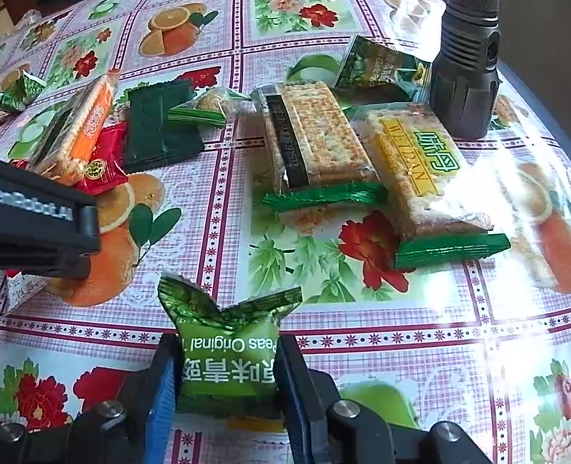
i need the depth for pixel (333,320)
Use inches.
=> Around 5 in
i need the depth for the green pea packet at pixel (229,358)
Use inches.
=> Around 4 in
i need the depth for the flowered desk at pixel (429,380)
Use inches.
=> Around 4 in
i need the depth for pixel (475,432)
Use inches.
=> Around 4 in
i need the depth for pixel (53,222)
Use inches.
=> Around 3 in
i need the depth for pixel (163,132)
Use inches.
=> Around 8 in
